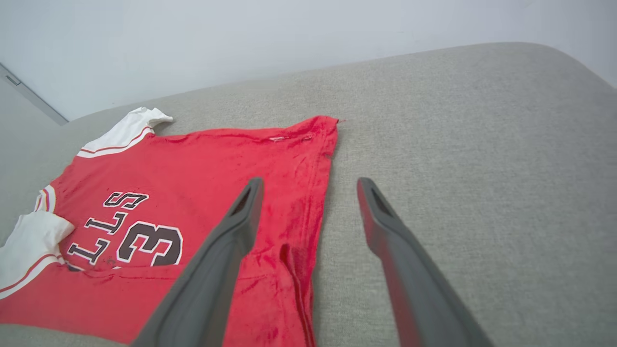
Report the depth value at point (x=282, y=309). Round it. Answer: approx. 17 centimetres
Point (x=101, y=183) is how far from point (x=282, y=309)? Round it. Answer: approx. 32 centimetres
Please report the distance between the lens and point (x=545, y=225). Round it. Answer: approx. 17 centimetres
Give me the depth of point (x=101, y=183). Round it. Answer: approx. 32 centimetres
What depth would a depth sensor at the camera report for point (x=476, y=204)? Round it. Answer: approx. 19 centimetres
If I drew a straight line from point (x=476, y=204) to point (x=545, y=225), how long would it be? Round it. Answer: approx. 5 centimetres
